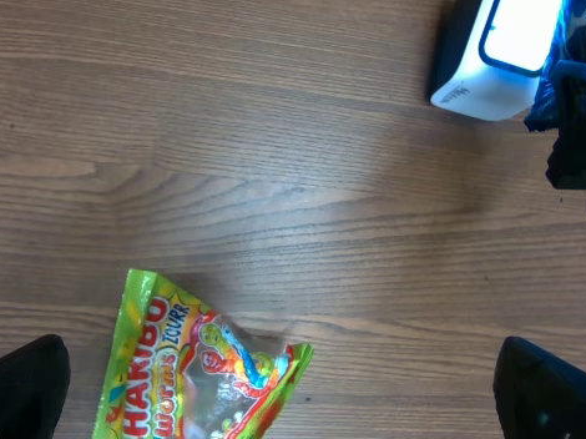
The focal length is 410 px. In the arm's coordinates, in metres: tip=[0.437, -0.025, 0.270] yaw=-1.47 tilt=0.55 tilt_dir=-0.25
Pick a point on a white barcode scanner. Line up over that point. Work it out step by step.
White barcode scanner: at (494, 45)
Spot straight below the gripper: (212, 270)
Error right in the image: about 0.232 m
Error up in the image: about 0.197 m
Image right, in the arm's axes = (cos(yaw), sin(yaw)) = (cos(-1.47), sin(-1.47)) = (0.101, -0.995)
Image up, in the arm's axes = (-sin(yaw), cos(yaw)) = (0.995, 0.101)
Move = error right * image right + error up * image up = 0.232 * (0.101, -0.995) + 0.197 * (0.995, 0.101) = (0.219, -0.211) m
Goal = tip + move = (0.437, -0.025) + (0.219, -0.211) = (0.656, -0.236) m
Length of the move = sqrt(0.219^2 + (-0.211)^2) = 0.304 m
Lined up already (within 0.02 m)? 0.304 >= 0.02, so no
